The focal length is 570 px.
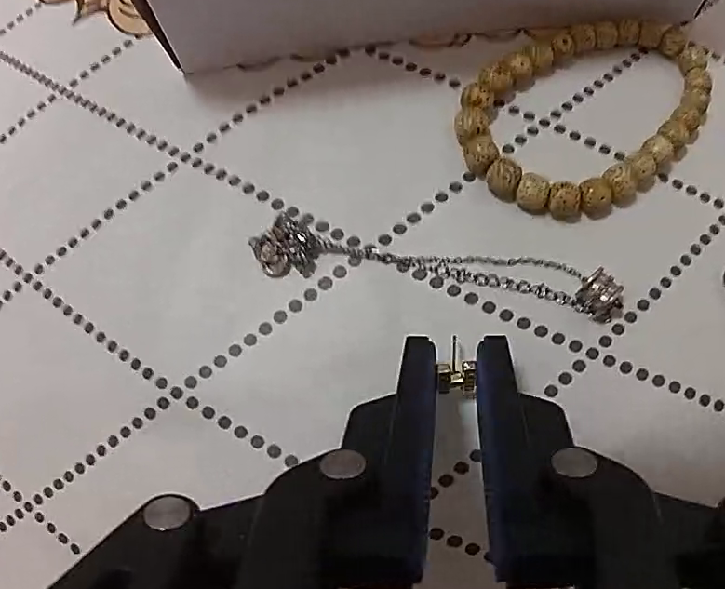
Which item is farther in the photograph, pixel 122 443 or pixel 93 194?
pixel 93 194

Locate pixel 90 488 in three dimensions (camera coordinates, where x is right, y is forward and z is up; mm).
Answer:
(-76, 139, -55)

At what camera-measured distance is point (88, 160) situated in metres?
0.166

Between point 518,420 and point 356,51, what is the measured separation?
0.411ft

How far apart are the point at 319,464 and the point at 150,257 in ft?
0.307

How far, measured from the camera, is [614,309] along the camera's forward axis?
0.458 ft

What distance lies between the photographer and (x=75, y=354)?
14.9 centimetres

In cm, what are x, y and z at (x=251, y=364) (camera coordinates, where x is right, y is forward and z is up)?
(-2.9, 14.5, -1.8)

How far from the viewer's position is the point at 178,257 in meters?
0.154

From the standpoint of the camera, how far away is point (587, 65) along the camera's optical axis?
0.522 feet

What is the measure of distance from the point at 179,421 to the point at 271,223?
0.059 meters

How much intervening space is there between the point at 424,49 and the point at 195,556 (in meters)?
0.152

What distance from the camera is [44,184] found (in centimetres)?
16.5

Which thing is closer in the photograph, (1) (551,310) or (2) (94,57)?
(1) (551,310)

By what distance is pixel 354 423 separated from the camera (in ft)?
0.331

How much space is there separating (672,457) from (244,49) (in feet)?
0.554

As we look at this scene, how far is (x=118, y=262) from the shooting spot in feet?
0.510

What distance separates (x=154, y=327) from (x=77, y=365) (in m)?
0.027

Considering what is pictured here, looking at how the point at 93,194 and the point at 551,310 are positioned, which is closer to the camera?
the point at 551,310

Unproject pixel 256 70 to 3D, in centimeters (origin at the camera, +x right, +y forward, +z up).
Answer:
(-3.5, 16.8, 6.9)

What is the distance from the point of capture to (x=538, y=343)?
0.457 ft
